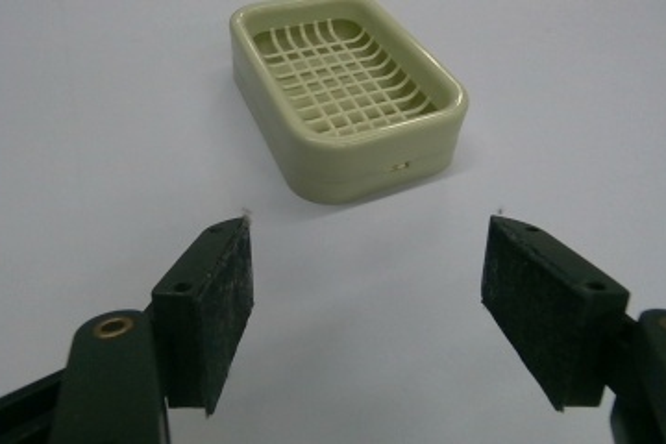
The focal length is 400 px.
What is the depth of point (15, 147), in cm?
18.9
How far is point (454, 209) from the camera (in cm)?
18.0
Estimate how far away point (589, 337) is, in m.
0.068
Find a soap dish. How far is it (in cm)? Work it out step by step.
Position in the image: (348, 95)
Opposite edges: (261, 130), (421, 48)
Apparent size = √((421 - 261)² + (130 - 48)²) = 180 px
True size ≈ 8.9 cm
Depth = focal length × true size / apparent size = 400 × 8.9 / 180 = 19.8 cm
